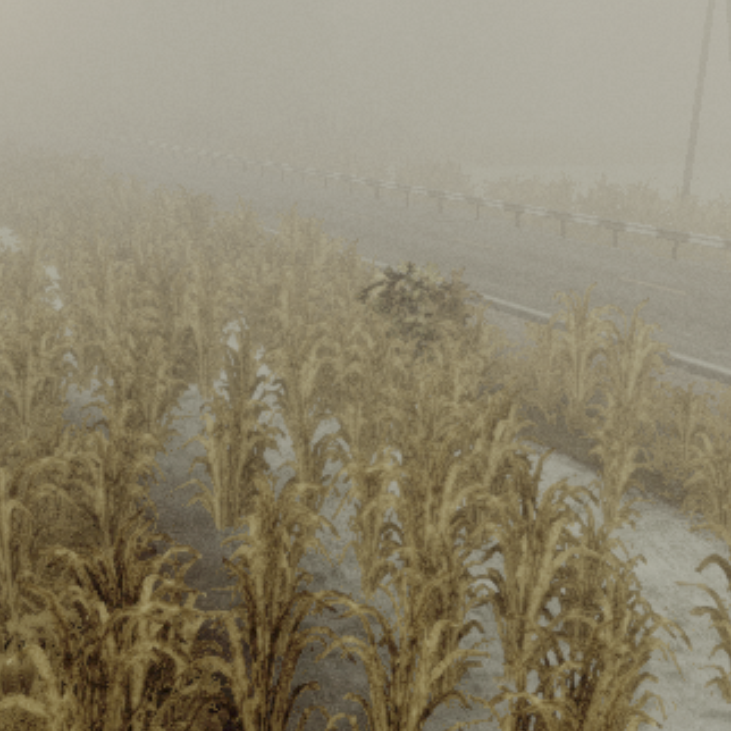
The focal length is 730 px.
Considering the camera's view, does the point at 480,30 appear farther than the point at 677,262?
Yes

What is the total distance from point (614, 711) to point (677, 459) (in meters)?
5.77

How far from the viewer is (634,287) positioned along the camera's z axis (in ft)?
54.4

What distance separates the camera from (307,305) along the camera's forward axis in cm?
1103

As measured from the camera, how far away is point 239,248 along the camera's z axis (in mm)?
15961

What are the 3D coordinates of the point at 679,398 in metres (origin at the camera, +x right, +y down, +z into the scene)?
(3.88, 0.35, 8.92)

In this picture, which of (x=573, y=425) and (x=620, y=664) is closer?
(x=620, y=664)

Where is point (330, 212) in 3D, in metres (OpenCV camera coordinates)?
(-1.23, -5.72, 25.95)

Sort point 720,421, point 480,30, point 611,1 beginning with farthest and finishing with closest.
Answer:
1. point 611,1
2. point 480,30
3. point 720,421

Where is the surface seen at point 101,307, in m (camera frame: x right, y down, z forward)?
(-4.29, -1.03, 11.99)

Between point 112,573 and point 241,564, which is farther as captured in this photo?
point 241,564

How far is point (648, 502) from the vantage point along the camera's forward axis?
909 cm

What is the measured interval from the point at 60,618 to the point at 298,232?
11640 millimetres

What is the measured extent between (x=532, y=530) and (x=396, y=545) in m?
1.17

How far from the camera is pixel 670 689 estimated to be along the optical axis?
6.51m

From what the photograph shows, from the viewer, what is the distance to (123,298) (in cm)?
1157

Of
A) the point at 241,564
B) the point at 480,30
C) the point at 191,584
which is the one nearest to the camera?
the point at 241,564
